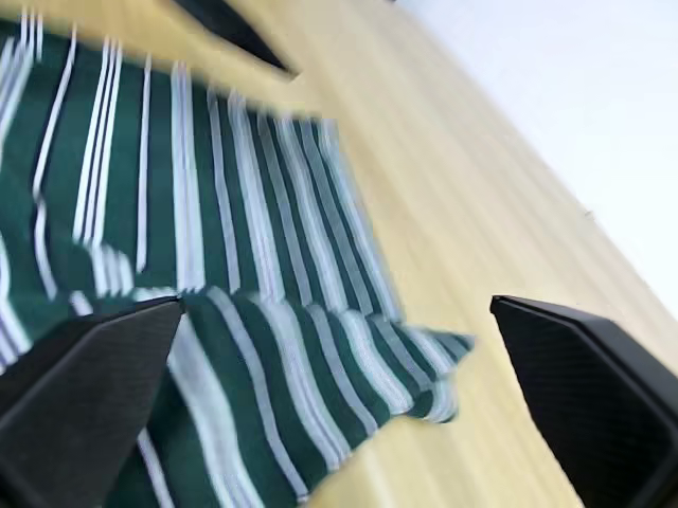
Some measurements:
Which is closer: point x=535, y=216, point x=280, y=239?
point x=280, y=239
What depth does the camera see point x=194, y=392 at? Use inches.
4.7
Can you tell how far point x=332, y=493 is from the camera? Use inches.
5.0
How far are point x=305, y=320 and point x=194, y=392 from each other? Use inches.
2.3
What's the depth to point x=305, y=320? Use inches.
6.3
